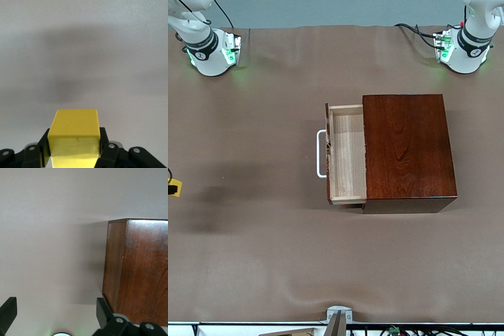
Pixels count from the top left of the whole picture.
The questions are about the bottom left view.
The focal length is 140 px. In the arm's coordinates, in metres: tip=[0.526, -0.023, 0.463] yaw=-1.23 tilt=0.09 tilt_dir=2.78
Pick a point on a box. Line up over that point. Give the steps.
Box: at (141, 272)
Going straight down, the gripper lands at: (69, 251)
Offset right in the image ~ 0.226 m
Offset up in the image ~ -0.039 m
Image right, in the arm's axes = (cos(yaw), sin(yaw)) = (cos(-1.23), sin(-1.23)) = (0.334, -0.942)
Image up, in the arm's axes = (-sin(yaw), cos(yaw)) = (0.942, 0.334)
Move = offset right * image right + offset up * image up = 0.226 * (0.334, -0.942) + (-0.039) * (0.942, 0.334) = (0.039, -0.226) m
Goal = tip + move = (0.526, -0.023) + (0.039, -0.226) = (0.565, -0.249) m
Length of the move = sqrt(0.039**2 + (-0.226)**2) = 0.229 m
Already lined up (within 0.02 m)? 0.229 >= 0.02, so no
